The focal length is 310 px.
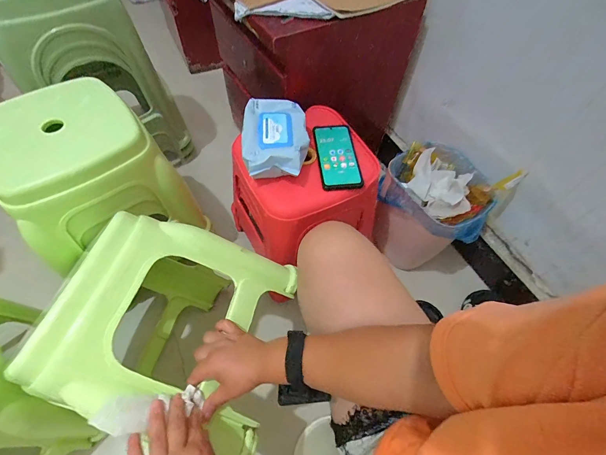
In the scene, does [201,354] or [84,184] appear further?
[84,184]

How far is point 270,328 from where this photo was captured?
0.81 m

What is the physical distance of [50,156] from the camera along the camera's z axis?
1.800 ft

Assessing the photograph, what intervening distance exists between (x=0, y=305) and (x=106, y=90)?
0.48 meters

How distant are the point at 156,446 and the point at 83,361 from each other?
0.13 metres

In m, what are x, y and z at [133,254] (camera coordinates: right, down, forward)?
(-0.241, 0.038, 0.442)

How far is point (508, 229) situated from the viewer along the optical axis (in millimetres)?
812

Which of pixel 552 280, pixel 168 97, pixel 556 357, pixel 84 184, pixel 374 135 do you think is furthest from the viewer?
pixel 374 135

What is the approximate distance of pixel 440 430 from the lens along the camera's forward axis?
27.4 cm

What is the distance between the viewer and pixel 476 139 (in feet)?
3.54

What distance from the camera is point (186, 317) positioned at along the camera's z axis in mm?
783

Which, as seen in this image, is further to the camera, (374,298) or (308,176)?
(308,176)

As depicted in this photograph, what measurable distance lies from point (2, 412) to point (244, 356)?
1.313ft

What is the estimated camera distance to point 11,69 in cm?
69.1

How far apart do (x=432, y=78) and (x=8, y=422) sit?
3.589 ft

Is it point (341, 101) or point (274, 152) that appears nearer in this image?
point (274, 152)

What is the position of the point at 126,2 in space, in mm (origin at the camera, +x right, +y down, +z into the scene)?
(-1068, -1364, 1887)

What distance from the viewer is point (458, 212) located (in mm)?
721

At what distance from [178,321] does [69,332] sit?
0.41 metres

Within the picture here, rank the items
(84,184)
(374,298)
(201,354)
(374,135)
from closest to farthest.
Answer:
(374,298) < (201,354) < (84,184) < (374,135)

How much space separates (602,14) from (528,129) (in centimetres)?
41.2

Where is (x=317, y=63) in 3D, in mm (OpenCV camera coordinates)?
(40, -449, 853)

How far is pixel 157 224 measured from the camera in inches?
18.69
